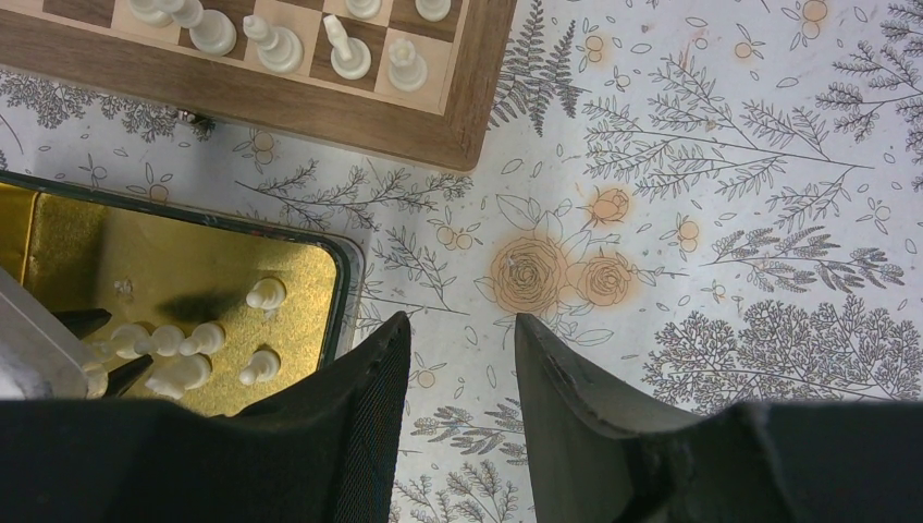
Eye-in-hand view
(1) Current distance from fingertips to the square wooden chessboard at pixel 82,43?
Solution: 222 millimetres.
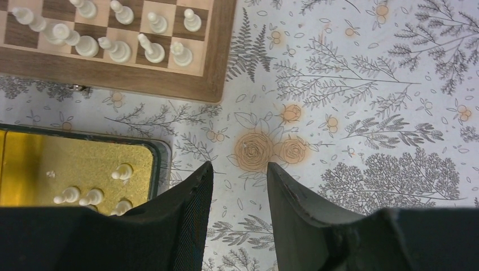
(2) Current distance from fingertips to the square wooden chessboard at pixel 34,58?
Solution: 229 millimetres.
